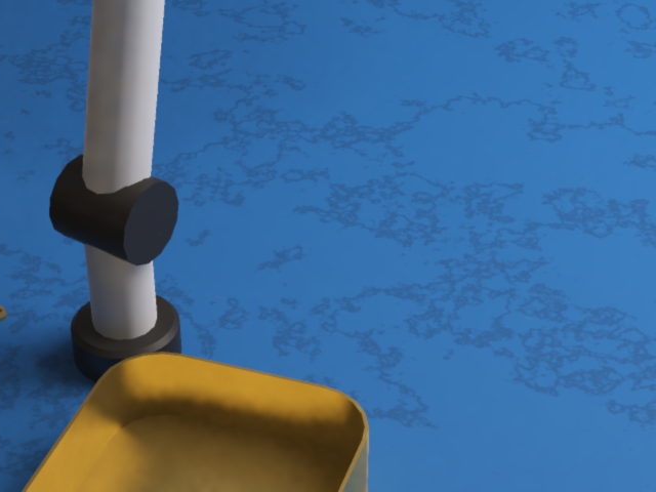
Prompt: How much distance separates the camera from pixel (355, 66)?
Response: 1.55 metres

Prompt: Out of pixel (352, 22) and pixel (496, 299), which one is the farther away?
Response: pixel (352, 22)

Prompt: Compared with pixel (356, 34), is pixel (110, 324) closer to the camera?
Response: yep

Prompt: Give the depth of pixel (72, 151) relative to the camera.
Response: 1.42 metres

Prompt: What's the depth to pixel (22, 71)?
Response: 1.54 metres

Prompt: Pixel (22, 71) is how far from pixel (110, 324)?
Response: 0.48 metres

